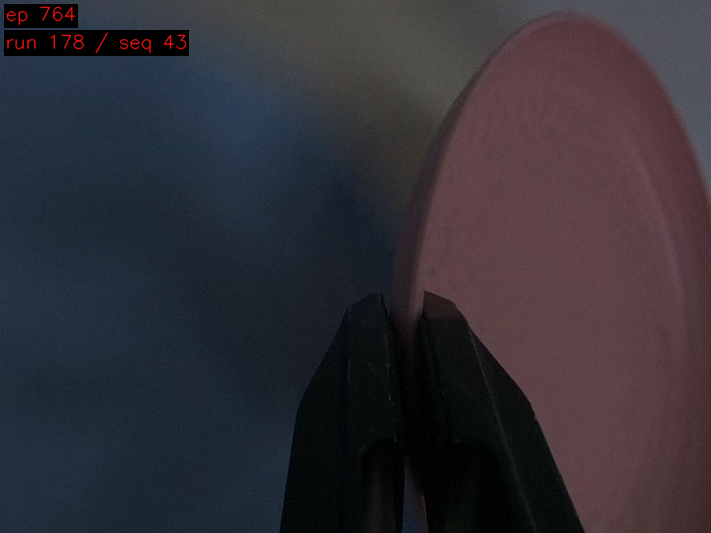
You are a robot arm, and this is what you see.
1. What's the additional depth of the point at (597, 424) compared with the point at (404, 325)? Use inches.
3.1 inches farther.
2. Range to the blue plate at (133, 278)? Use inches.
5.1 inches.
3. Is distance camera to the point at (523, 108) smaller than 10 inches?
yes
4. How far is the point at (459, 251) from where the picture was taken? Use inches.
Maybe 4.8 inches.
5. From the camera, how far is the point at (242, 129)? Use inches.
6.1 inches.
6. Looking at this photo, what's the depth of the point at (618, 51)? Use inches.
Roughly 6.3 inches.
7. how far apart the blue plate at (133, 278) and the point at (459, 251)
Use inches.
Estimated: 3.7 inches.
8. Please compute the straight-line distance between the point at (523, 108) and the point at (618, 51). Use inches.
Close to 2.2 inches.
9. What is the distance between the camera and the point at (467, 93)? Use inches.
Its depth is about 4.4 inches.
